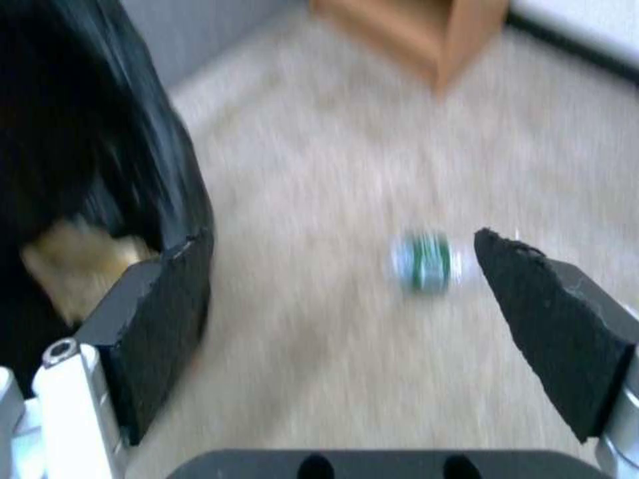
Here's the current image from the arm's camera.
Input: How far apart are point x=293, y=167 and the bottle at x=426, y=263 in real space, point to point? (Unit: cm) Number only.
Output: 28.7
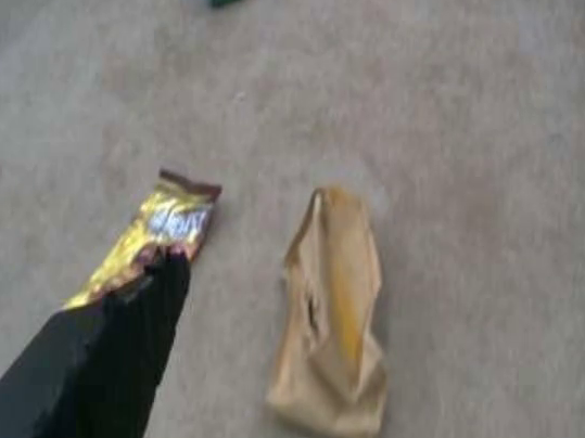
Input: How far apart are the paper at x=329, y=316 and point x=236, y=97 in real space, point to point? (Unit: cm) Number only.
Output: 34.8
